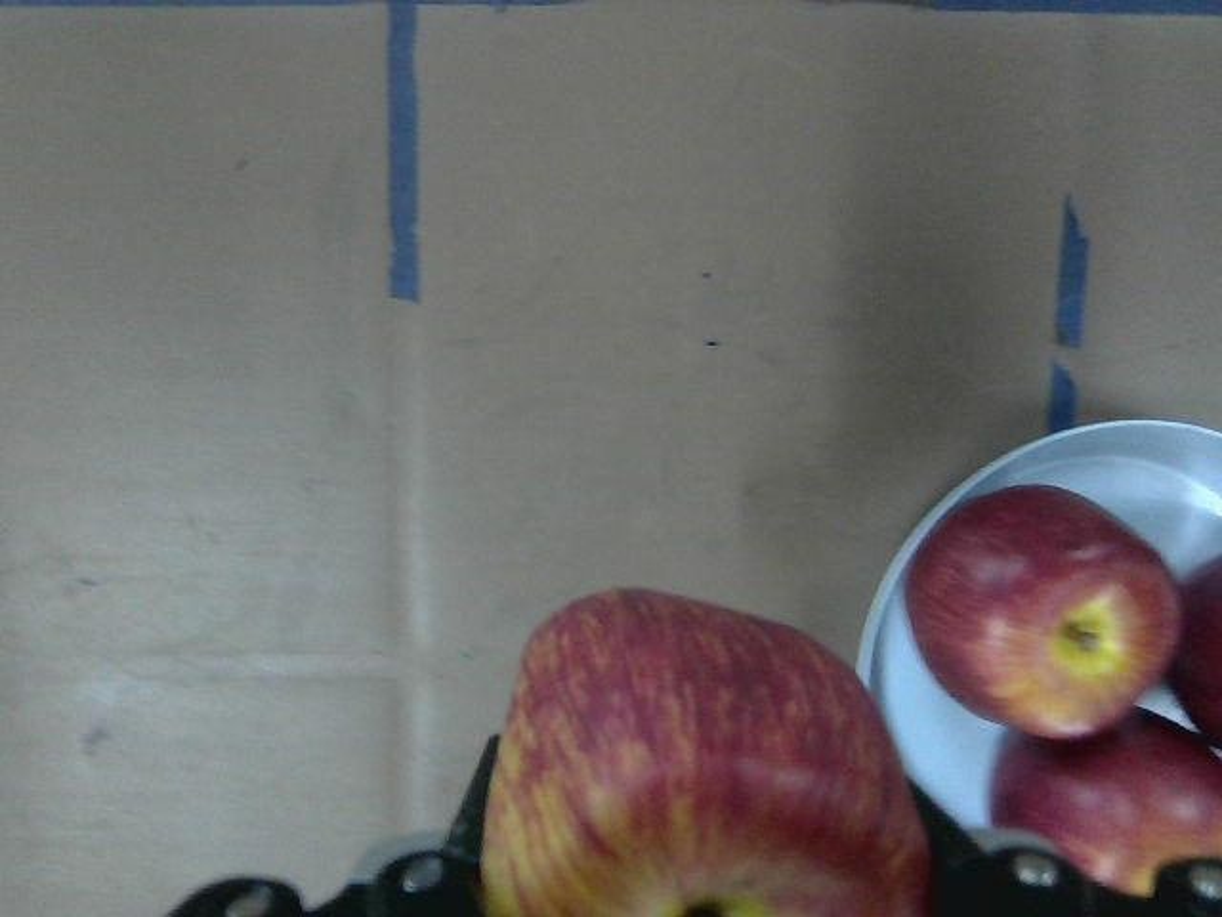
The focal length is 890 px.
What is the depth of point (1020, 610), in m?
0.256
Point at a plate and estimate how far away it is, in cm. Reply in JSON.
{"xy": [1152, 472], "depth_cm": 31.3}
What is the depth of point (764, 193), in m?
0.306
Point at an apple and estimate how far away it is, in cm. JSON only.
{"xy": [697, 765], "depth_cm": 11.1}
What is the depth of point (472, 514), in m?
0.318
